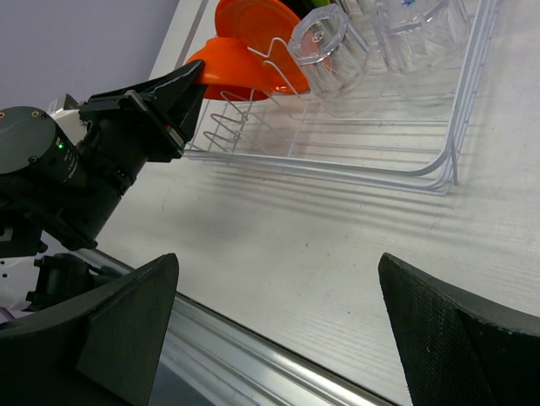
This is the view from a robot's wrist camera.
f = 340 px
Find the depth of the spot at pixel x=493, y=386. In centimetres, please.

6.9 centimetres

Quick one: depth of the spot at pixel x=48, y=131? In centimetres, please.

24.8 centimetres

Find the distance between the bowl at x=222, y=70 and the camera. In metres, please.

0.354 metres

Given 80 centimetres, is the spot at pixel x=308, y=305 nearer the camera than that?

yes

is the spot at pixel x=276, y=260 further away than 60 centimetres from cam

no

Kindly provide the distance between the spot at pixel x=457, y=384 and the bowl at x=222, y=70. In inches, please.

13.4 inches

